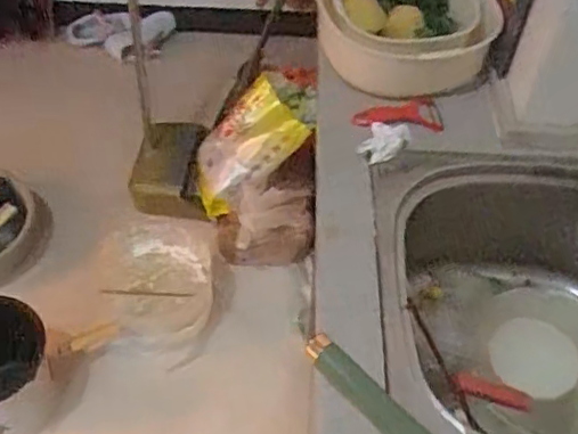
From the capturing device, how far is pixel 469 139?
0.921 meters

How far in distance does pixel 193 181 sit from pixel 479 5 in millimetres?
894

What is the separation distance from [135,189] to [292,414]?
28.20 inches

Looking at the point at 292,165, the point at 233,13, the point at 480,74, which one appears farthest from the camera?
the point at 233,13

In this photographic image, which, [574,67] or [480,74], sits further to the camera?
[480,74]

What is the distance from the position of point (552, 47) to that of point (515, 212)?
0.215m

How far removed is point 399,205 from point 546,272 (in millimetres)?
247

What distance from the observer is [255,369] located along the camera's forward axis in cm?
145.7

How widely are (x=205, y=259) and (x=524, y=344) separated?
839 mm

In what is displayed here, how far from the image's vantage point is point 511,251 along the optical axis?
0.946 metres

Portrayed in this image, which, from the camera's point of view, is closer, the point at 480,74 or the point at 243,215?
the point at 480,74

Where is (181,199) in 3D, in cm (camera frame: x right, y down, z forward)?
(-27.3, -4.3, 173.2)

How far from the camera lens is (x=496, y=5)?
3.242 feet

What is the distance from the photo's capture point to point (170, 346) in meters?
1.474

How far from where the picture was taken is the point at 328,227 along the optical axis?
78.7cm

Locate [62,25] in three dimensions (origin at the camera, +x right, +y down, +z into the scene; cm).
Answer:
(-66.6, -56.2, 199.9)

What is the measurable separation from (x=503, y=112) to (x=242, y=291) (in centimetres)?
86.5

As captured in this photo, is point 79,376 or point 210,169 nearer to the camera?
point 79,376

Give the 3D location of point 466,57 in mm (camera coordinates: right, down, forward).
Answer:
(245, -220, 955)

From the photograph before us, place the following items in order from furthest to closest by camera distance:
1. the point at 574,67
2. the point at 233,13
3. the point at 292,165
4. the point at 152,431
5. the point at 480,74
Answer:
the point at 233,13
the point at 292,165
the point at 152,431
the point at 480,74
the point at 574,67

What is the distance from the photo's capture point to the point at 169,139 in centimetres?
169.3

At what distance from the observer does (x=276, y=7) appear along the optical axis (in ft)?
6.450

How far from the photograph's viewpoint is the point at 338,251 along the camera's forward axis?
777mm
